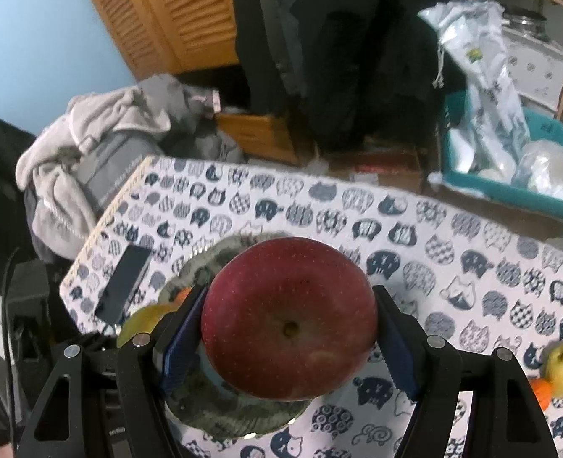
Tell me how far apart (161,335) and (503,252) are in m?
0.357

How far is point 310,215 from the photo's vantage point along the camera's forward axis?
358mm

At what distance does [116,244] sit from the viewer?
45.1 centimetres

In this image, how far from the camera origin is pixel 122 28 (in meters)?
0.653

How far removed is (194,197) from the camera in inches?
18.02

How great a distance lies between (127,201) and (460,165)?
68.7cm

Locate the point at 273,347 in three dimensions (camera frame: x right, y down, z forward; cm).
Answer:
(-0.3, 4.0, 8.1)

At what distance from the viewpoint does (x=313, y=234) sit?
34.9 cm

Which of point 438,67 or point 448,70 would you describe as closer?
point 438,67

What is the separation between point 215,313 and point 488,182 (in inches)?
17.55

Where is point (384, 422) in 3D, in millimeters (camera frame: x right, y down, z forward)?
(101, 194, 192)

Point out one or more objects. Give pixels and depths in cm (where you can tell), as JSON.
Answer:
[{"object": "plate", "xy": [232, 417]}, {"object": "dark red apple", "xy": [289, 321], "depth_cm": 8.2}]

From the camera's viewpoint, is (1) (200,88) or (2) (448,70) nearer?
(2) (448,70)

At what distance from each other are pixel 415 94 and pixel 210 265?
0.503 metres

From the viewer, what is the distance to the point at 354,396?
0.208 m

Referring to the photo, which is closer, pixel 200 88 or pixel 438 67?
pixel 438 67

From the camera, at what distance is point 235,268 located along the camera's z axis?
0.297 ft

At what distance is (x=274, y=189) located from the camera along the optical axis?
0.392m
